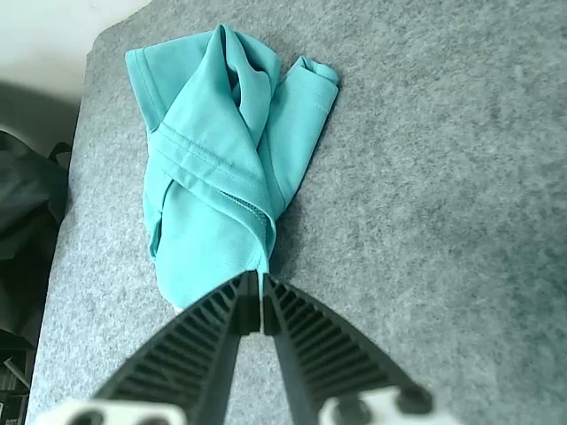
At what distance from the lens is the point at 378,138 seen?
0.231 metres

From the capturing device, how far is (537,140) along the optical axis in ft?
0.591

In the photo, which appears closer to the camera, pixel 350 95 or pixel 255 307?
pixel 255 307

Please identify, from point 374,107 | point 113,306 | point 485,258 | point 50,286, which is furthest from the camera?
point 50,286

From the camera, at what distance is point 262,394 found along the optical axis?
0.233 meters

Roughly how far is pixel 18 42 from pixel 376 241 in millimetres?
558

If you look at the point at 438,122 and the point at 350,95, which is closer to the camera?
the point at 438,122

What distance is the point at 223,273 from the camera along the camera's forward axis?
0.238 m

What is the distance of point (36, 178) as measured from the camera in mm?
447

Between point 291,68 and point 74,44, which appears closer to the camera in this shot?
point 291,68

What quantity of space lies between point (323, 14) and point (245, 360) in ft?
0.793

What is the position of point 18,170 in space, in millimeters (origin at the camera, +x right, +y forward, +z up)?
(-289, 439, 47)

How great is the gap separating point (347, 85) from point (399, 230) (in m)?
0.104

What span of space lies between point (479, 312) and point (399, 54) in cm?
15.2

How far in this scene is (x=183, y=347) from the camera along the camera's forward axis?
0.314 feet

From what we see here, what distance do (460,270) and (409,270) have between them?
0.024m

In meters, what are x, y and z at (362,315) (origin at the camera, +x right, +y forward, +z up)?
(0.042, 0.208, -0.053)

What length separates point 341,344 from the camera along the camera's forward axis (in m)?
0.096

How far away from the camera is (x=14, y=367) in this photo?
1485 mm

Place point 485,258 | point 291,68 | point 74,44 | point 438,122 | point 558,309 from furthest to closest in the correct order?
point 74,44
point 291,68
point 438,122
point 485,258
point 558,309

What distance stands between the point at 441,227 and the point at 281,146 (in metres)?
0.113

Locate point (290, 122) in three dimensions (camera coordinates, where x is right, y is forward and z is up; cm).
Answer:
(0.5, 25.9, 5.9)

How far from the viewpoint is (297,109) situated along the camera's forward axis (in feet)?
0.848
